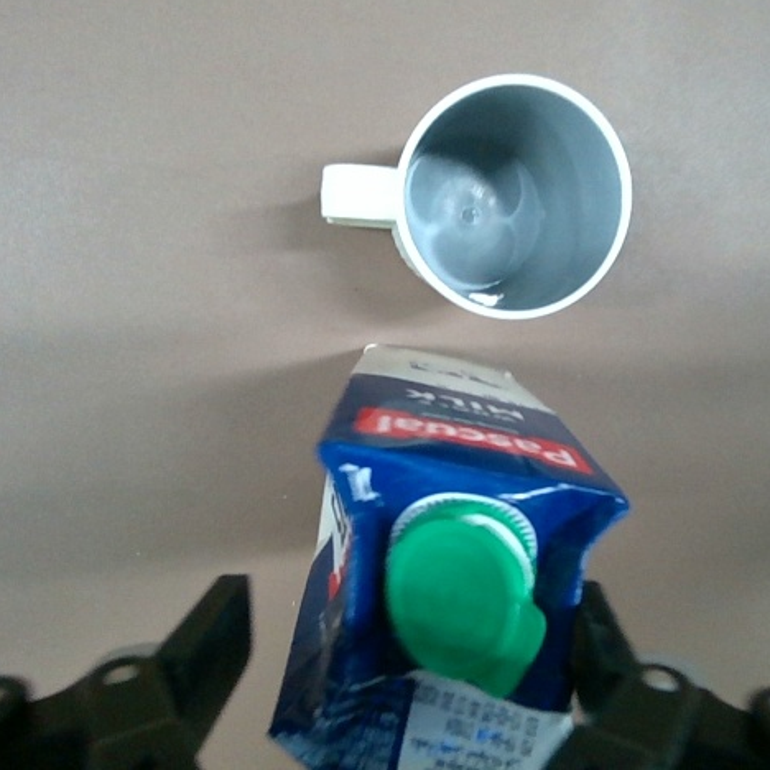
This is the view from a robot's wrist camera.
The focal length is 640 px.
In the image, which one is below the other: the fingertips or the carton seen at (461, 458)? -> The fingertips.
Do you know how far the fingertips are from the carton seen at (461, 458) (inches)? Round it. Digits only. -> 2
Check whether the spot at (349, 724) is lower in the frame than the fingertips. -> Yes.
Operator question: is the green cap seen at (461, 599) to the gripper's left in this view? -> No.
